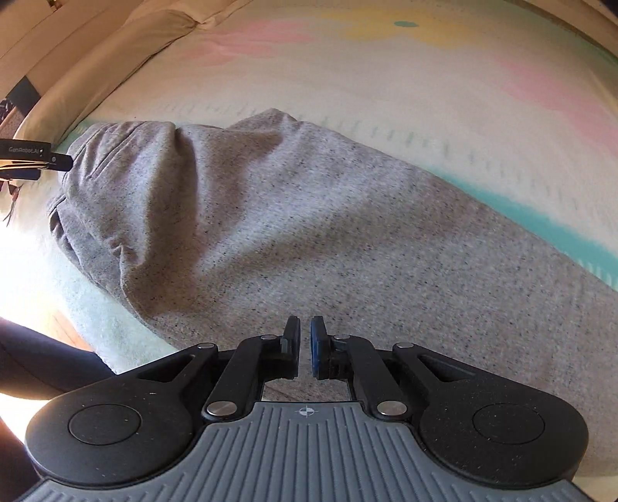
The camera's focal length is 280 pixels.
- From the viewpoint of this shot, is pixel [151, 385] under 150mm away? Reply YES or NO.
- YES.
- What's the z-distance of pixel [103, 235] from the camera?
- 249mm.
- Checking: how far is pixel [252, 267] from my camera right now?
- 222mm.
